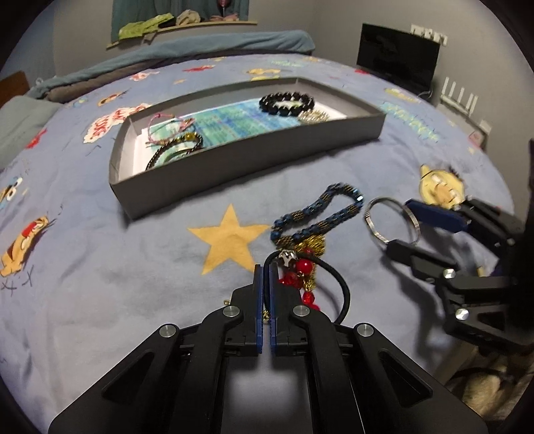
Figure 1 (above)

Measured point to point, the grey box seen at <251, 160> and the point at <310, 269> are 0.092 meters apart.
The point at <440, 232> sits 0.142 meters from the camera.
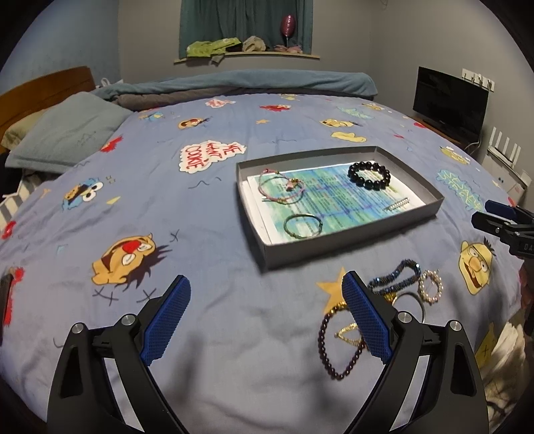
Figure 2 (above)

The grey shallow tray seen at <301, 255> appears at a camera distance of 0.206 meters.
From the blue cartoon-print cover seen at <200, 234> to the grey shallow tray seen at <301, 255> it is 0.125 meters.
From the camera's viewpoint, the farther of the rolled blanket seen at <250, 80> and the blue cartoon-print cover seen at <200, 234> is the rolled blanket.
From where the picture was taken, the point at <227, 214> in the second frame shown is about 0.275 meters away.
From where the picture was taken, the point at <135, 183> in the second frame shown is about 0.342 meters away.
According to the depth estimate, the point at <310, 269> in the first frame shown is 0.116 meters from the camera.
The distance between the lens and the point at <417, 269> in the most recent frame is 0.191 meters.
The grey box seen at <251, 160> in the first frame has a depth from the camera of 0.155 meters.
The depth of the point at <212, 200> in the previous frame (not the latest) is 0.146 meters.
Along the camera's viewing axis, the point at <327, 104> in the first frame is 0.278 meters out.
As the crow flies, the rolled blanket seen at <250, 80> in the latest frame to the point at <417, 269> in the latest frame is 1.213 meters.
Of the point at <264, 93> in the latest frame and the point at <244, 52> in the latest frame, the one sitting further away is the point at <244, 52> in the latest frame.
